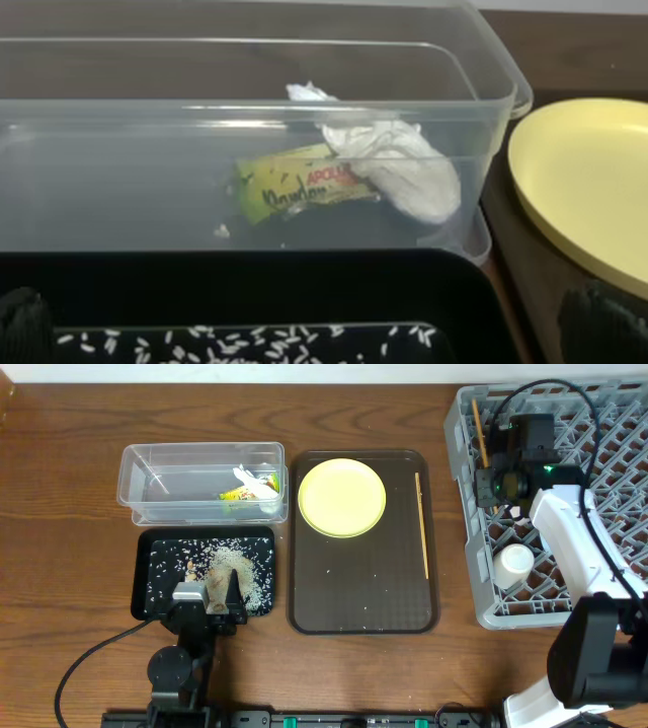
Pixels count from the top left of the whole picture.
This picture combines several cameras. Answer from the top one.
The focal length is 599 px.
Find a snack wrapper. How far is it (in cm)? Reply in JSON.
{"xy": [296, 182], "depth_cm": 28.7}
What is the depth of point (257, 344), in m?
0.267
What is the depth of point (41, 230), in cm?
29.7
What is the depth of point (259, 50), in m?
0.380
